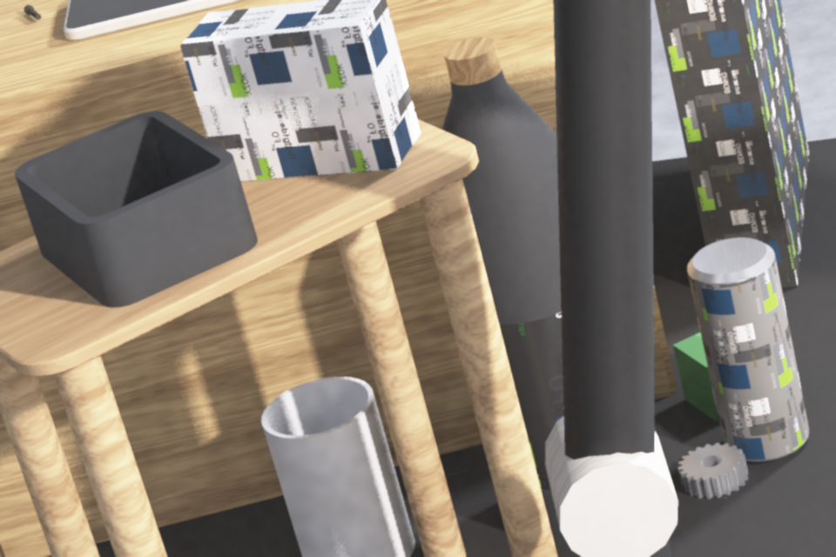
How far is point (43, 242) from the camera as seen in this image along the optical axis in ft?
4.50

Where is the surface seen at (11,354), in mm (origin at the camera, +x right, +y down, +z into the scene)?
(-200, 37, 1291)

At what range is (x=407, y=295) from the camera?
166.5 centimetres

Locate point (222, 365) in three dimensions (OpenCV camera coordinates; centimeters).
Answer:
(-12.5, 5.6, 167.3)

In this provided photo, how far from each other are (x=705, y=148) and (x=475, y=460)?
26.6 centimetres

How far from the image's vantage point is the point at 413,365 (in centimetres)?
154.0

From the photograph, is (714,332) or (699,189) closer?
(714,332)

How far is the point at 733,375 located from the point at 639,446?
296 mm

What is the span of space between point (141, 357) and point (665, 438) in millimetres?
337

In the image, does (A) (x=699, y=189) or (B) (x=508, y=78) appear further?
(A) (x=699, y=189)

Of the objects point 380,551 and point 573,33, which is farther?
point 380,551

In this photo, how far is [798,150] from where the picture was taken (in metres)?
1.92

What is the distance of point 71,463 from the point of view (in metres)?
1.69

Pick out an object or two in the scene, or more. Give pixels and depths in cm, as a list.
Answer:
- gear (713, 471): 159.5 cm
- mug (337, 471): 156.6 cm

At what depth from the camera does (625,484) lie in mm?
1296

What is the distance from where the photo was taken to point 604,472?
4.239ft

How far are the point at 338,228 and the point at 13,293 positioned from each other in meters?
0.17

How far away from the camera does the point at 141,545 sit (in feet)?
4.37
